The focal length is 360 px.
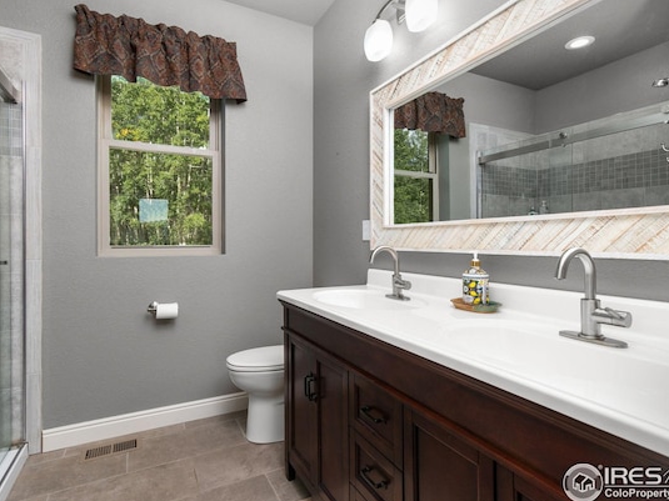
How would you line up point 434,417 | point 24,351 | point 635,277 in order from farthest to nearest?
point 24,351, point 635,277, point 434,417

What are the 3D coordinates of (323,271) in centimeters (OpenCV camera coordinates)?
(-8, 14, 245)

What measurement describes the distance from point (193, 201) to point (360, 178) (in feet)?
3.52

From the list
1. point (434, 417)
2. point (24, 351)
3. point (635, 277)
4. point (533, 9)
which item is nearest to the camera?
point (434, 417)

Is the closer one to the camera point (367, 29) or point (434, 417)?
point (434, 417)

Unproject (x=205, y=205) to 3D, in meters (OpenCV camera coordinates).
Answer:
(-0.84, -0.29, 2.29)

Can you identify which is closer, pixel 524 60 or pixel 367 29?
pixel 524 60

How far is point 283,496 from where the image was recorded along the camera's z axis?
1547 mm

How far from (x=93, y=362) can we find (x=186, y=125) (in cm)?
150

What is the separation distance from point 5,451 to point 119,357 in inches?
23.4

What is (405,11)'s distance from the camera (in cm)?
153

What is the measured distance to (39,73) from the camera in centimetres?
177

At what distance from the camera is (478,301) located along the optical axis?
47.5 inches

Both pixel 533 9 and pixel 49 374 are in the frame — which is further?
pixel 49 374

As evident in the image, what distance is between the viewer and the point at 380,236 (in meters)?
1.87

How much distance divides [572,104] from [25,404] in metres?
2.67

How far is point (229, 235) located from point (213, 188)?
329 mm

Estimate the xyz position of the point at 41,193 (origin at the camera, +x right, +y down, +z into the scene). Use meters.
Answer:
(-1.52, -0.30, 1.79)

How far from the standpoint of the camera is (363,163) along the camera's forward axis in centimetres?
203

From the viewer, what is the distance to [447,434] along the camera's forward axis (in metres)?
0.78

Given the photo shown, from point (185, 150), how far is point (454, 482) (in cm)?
218

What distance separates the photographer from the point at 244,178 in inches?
91.4

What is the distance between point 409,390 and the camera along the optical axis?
2.91 ft
